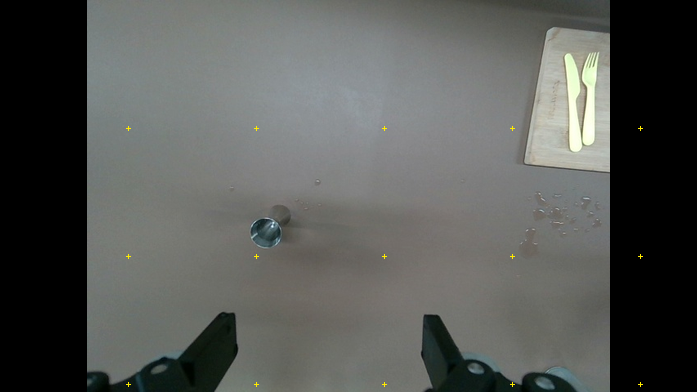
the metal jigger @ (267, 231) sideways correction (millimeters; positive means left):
+125
